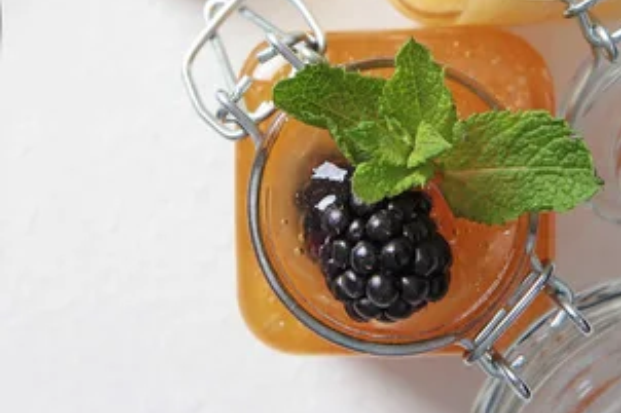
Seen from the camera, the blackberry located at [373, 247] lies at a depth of 35.3 centimetres.
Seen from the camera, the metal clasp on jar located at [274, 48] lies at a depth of 38.1 centimetres.
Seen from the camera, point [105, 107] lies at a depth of 41.4 centimetres.
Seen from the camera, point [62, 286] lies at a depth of 41.3 centimetres.
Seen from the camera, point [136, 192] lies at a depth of 41.3 centimetres.
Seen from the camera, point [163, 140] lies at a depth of 41.3 centimetres.
